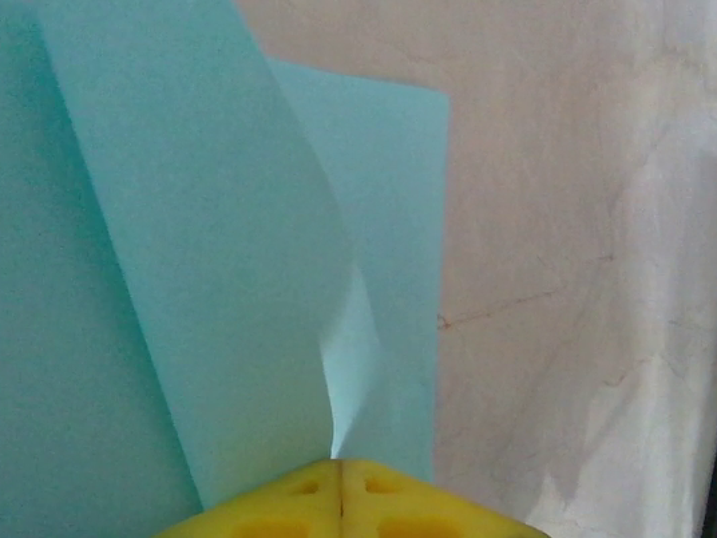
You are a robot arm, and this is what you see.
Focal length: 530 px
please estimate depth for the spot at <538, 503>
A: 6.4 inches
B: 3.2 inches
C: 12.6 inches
A
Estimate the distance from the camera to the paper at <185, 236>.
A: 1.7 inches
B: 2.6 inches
B
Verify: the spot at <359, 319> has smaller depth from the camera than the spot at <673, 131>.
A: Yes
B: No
A
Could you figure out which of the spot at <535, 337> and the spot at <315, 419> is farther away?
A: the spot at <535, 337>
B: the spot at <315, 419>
A
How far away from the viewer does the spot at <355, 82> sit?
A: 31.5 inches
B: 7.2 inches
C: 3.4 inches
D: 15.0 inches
C
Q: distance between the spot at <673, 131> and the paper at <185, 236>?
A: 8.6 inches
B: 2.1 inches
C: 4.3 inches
A
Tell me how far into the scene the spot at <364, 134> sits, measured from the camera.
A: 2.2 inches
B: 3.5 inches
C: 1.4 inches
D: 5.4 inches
B
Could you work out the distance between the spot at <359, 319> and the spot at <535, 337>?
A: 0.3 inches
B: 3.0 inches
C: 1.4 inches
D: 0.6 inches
B
